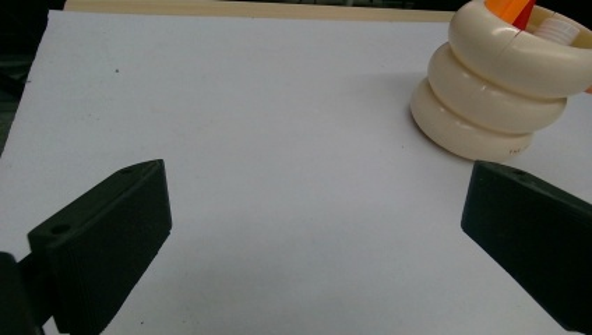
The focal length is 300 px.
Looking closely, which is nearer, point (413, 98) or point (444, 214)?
point (444, 214)

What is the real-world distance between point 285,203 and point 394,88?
187mm

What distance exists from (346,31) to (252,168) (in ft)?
0.853

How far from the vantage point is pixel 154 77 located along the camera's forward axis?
251 mm

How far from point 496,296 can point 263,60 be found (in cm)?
26.4

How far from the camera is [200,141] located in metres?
0.213

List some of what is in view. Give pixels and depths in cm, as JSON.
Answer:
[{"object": "holder", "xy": [500, 90], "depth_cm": 20.6}]

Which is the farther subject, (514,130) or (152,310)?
(514,130)

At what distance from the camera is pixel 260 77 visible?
0.912 ft

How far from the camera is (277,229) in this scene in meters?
0.178

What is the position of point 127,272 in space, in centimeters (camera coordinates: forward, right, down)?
(7.0, -3.9, 2.5)

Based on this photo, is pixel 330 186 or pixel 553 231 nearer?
pixel 553 231

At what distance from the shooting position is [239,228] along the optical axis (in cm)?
17.4

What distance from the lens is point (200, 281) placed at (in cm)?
15.1

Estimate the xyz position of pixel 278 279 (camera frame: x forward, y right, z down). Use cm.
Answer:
(15.8, -0.9, 5.9)

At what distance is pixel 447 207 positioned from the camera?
21.2 centimetres

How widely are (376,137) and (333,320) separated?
150mm

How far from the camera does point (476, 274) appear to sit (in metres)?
0.180
